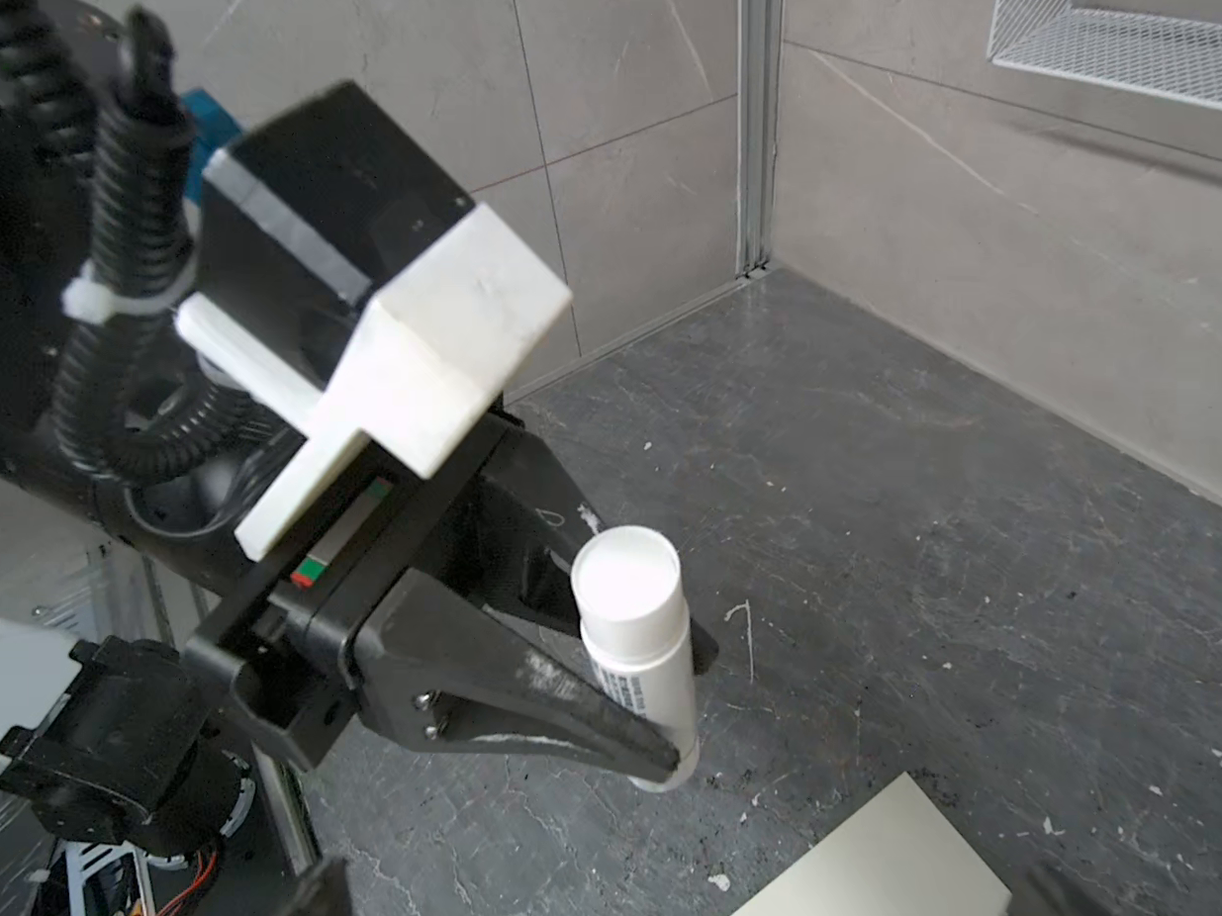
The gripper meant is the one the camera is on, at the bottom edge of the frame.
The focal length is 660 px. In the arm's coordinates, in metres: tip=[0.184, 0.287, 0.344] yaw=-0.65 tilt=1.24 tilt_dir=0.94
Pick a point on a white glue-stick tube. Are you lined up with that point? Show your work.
White glue-stick tube: at (629, 593)
Going straight down, the gripper lands: below the image
Gap right in the image ≈ -0.010 m
Gap up in the image ≈ 0.056 m
Image right, in the arm's axes = (cos(yaw), sin(yaw)) = (cos(-0.65), sin(-0.65)) = (0.796, -0.605)
Image up, in the arm's axes = (-sin(yaw), cos(yaw)) = (0.605, 0.796)
Move = gap right × image right + gap up × image up = -0.010 × (0.796, -0.605) + 0.056 × (0.605, 0.796) = (0.026, 0.051) m
New position = tip + move = (0.184, 0.287) + (0.026, 0.051) = (0.210, 0.338) m
Distance to move = √(0.026² + 0.051²) = 0.057 m
Lined up (within 0.02 m)? 0.057 ≥ 0.02, so no
